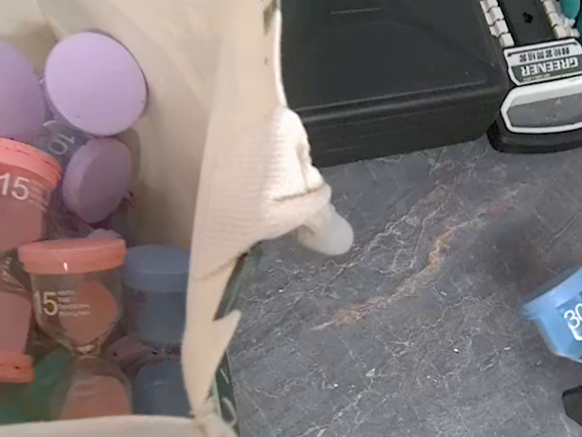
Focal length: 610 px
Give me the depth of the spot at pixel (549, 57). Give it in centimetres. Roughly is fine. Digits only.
45

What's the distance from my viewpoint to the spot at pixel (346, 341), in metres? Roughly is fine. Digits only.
0.42

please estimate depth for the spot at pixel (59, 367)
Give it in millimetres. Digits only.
288

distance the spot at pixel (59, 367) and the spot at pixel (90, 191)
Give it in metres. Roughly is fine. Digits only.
0.08

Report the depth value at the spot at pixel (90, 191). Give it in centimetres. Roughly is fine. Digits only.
29

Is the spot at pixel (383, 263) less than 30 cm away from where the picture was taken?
Nope

